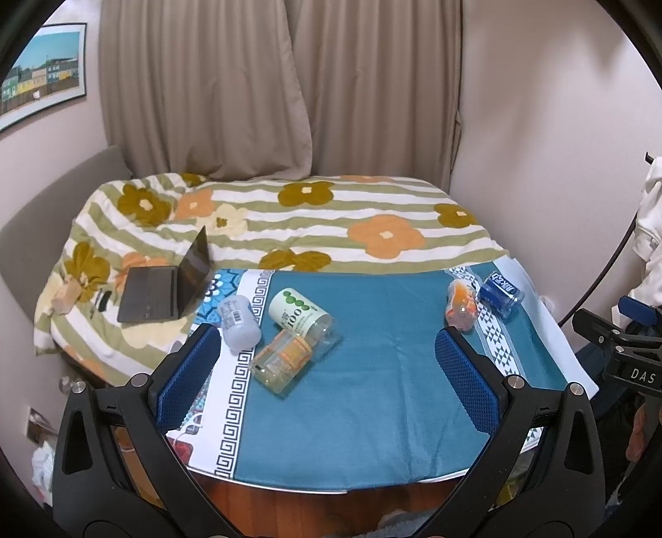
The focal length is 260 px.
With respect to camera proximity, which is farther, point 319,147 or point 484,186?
point 319,147

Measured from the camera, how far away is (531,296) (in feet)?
1.310

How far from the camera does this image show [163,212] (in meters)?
1.082

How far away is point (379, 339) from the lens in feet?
1.324

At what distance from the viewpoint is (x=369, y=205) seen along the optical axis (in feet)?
3.688

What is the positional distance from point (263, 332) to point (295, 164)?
1152mm

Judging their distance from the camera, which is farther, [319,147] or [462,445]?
[319,147]

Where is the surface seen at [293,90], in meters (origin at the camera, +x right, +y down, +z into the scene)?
(-0.175, -0.809, 1.076)

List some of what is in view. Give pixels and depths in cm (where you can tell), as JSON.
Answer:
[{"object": "blue tablecloth", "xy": [372, 373], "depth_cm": 35.4}, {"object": "frosted white cup", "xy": [238, 321], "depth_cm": 35.6}, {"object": "flowered quilt", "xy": [290, 215], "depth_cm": 106.6}, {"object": "clear orange-banded cup", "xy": [284, 358]}, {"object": "open laptop", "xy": [166, 290], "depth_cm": 72.9}]

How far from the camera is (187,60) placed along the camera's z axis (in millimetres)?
934

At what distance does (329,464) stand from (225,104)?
1523mm

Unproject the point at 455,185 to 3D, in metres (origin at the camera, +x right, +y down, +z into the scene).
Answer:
(0.788, -0.429, 1.421)

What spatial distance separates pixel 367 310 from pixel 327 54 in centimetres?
133.6

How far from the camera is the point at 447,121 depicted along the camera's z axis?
4.220 ft

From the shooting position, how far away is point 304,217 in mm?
1049

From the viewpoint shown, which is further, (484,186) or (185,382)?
(484,186)

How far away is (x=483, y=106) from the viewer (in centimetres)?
100.5

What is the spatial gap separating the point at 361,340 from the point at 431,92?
1.492 m
